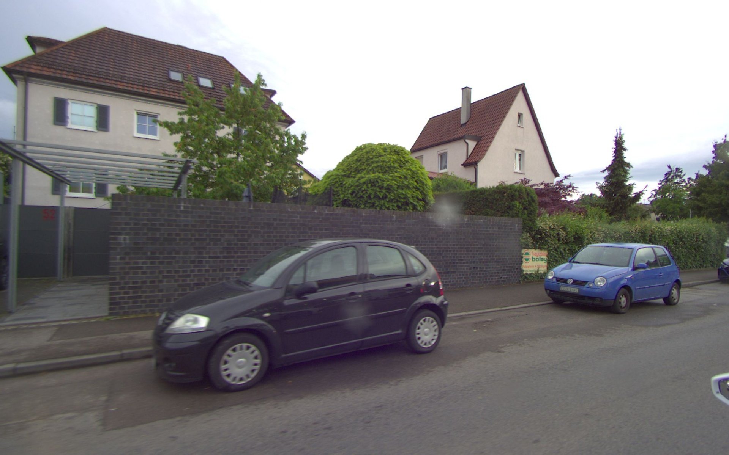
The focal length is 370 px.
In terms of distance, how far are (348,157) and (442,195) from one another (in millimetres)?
4480

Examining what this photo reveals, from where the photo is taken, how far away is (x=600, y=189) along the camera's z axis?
62.6 feet

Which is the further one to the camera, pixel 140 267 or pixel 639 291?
pixel 639 291

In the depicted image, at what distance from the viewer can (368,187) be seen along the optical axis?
9923 mm

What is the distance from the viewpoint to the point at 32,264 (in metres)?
9.92

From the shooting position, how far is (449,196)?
13.6 meters

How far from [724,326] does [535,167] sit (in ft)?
64.7

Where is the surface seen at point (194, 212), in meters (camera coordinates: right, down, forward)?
(-3.15, -0.30, 6.79)

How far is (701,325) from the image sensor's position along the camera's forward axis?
668 cm

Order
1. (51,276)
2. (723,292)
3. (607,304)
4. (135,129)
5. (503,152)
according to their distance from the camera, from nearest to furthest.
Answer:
1. (607,304)
2. (51,276)
3. (723,292)
4. (135,129)
5. (503,152)

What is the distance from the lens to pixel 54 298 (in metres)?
6.96

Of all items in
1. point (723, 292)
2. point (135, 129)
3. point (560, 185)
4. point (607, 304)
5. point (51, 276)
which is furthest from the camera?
point (135, 129)

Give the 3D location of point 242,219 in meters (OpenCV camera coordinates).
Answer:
(-2.42, -0.20, 7.25)

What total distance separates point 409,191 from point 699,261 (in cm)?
1734

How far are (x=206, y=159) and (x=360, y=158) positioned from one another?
6.21 meters

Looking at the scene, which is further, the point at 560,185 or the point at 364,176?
the point at 560,185

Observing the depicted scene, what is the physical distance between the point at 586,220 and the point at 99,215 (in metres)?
15.8

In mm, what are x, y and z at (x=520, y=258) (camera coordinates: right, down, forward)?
(4788, 841, 11701)

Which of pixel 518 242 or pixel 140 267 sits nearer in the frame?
pixel 140 267

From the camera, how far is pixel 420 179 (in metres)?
10.7

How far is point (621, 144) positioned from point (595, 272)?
14.3 metres

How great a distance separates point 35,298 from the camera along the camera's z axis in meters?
6.97

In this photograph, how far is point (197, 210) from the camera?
6.84m
